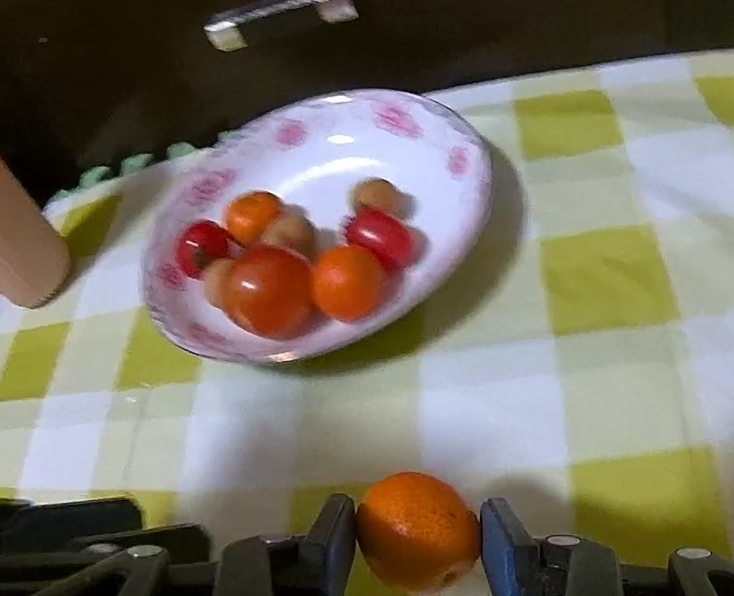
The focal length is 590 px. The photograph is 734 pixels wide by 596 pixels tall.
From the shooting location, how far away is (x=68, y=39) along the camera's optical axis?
0.367 m

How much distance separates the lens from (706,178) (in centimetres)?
26.4

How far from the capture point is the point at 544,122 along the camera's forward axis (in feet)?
1.064

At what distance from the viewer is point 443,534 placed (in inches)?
5.07

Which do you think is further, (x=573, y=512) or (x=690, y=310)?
(x=690, y=310)

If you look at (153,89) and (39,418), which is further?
(153,89)

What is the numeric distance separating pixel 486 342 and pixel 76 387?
230mm

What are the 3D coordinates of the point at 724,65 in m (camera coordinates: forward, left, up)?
(0.303, -0.214, 0.151)

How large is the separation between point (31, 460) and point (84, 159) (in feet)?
0.879

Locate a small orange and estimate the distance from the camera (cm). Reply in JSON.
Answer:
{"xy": [419, 531], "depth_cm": 12.9}

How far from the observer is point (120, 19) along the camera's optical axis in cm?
35.5

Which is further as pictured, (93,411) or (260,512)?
(93,411)

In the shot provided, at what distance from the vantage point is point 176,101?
40.5cm

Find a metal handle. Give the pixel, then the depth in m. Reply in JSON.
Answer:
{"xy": [281, 14], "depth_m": 0.328}

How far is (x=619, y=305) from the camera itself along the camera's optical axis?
0.243 m

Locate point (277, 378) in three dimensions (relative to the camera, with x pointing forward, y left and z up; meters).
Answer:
(0.277, 0.042, -0.037)

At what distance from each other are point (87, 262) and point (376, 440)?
0.260 m

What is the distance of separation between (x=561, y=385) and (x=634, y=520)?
2.48 inches

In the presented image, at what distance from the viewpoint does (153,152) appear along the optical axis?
0.445 metres
